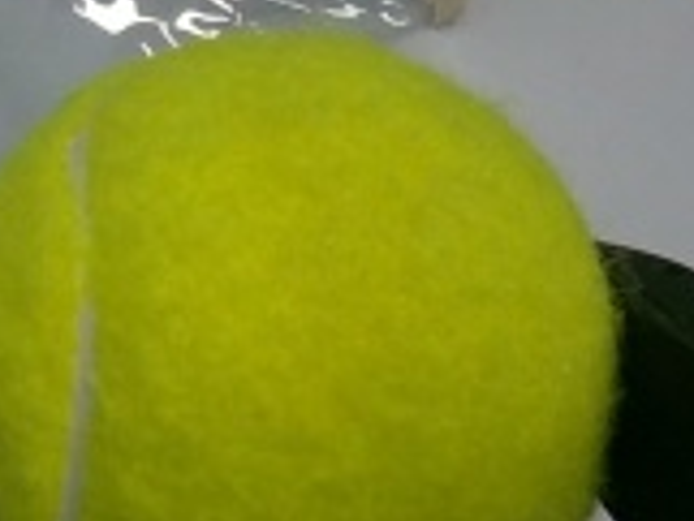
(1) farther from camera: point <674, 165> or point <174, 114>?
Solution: Point <674, 165>.
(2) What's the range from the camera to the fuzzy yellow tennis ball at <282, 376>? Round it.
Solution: 6 cm.
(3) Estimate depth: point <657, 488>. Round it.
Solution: 9 cm.
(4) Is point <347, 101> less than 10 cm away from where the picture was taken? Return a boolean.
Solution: True
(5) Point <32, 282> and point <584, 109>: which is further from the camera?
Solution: Point <584, 109>.
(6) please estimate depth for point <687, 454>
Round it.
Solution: 8 cm.
